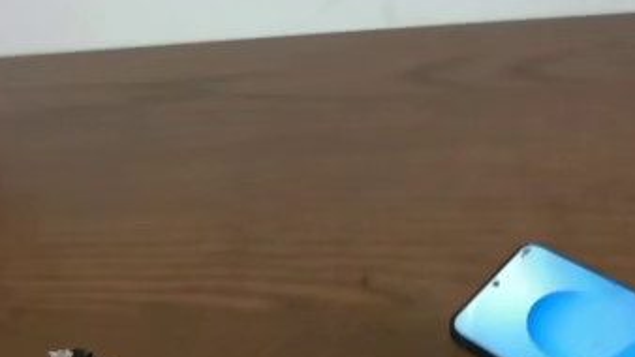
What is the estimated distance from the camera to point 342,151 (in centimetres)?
43.8

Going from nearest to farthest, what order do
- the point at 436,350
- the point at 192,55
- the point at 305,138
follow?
1. the point at 436,350
2. the point at 305,138
3. the point at 192,55

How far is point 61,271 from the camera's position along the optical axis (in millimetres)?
389

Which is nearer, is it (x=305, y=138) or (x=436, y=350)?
(x=436, y=350)

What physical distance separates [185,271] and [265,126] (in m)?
0.15

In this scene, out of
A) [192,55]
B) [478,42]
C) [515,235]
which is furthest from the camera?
[192,55]

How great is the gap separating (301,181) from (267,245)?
0.204ft

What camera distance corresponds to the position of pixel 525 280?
0.30 metres

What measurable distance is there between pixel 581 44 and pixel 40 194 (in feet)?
1.45

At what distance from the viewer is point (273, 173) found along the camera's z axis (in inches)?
16.94

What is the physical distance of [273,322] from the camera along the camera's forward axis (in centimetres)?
32.2

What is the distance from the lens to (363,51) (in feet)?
1.83

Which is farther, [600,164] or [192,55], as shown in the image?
[192,55]

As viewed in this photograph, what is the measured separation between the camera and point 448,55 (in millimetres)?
529

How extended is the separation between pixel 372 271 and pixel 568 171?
144mm

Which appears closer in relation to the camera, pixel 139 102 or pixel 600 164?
pixel 600 164

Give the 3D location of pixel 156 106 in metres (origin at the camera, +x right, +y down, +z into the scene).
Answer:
(-0.133, -0.061, 0.543)

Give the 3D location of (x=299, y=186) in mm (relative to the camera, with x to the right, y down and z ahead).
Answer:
(-10, 6, 412)

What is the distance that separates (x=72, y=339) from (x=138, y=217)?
0.10m

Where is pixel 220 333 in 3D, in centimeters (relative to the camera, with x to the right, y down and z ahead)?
(-4.9, 8.0, 32.4)

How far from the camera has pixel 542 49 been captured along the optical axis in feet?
1.66

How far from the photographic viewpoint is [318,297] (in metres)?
0.33

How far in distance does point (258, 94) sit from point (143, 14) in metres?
0.18
